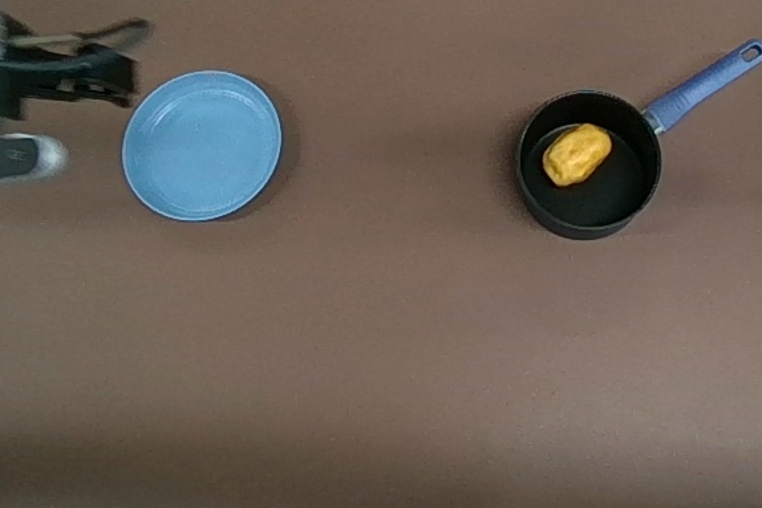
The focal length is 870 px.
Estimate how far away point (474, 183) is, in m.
1.094
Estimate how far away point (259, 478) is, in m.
0.979
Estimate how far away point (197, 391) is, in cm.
101.0
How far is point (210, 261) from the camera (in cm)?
105.9
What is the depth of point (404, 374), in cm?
101.7
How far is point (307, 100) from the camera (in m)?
1.131
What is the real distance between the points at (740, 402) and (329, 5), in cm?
72.5
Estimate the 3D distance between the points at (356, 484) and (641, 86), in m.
0.600
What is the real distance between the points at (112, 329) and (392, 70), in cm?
46.7
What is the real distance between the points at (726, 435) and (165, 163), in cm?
75.7
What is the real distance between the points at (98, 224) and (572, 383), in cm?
61.5
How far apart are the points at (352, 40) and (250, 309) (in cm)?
37.4
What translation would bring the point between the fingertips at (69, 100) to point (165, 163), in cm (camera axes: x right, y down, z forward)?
-5.7, 6.0, 36.9
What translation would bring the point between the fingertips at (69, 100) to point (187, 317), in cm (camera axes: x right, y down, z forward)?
-0.8, 24.4, 31.1
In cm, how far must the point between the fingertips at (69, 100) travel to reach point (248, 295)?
39.6
